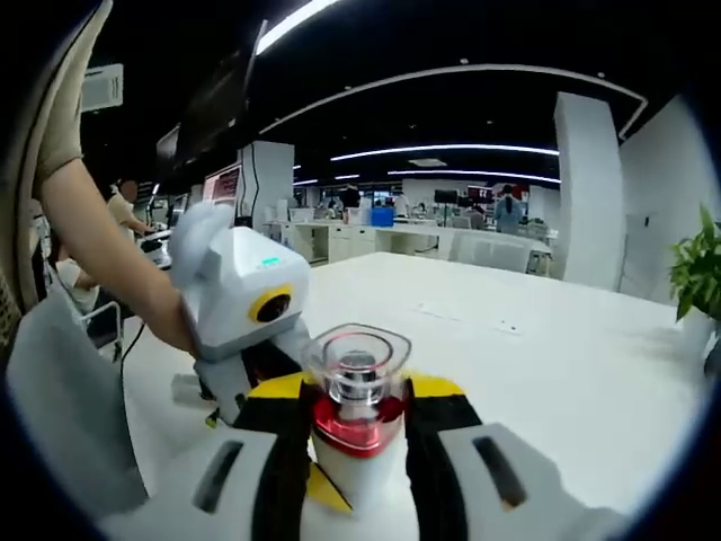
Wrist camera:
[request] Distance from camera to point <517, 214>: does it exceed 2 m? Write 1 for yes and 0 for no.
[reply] 1
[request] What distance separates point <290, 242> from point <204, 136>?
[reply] 335.8 cm.
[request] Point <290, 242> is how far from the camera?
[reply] 377.9 cm.
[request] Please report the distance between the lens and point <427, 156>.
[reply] 480.1 cm.
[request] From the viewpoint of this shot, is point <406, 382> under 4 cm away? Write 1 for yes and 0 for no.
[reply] 0
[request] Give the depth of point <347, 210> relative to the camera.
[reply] 317.8 cm.
